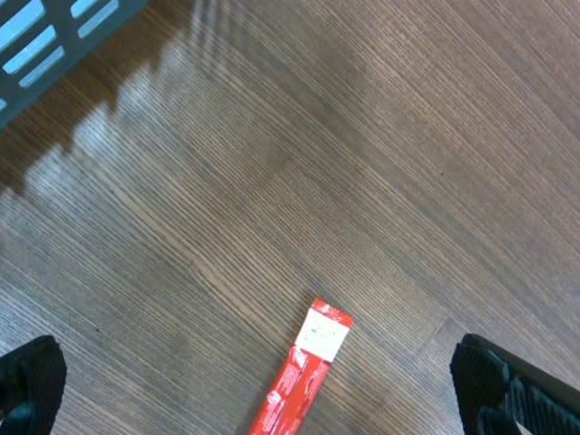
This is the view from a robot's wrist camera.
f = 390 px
I'd like the distance from the camera to point 282,90. 0.263 meters
Distance, point 425,212 to point 279,335? 0.137 meters
Could you figure out which of point 425,212 and point 12,58 is farther away? point 425,212
Farther one, point 537,198 or point 279,335? point 537,198
What distance separates point 349,91 from the camera? 0.277 meters
